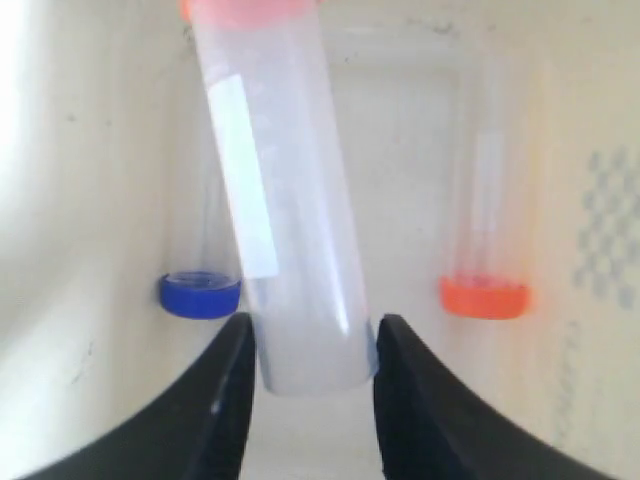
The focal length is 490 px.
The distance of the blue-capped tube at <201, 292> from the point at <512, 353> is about 0.135 m.
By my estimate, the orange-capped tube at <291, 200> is 0.107 m from the camera.
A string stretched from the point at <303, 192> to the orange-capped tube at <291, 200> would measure 0.003 m.
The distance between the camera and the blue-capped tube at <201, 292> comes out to 0.204 m.
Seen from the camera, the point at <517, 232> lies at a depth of 0.209 m.
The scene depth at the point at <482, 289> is 0.196 m.
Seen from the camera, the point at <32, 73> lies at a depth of 0.131 m.
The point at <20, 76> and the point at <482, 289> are 0.170 m apart.
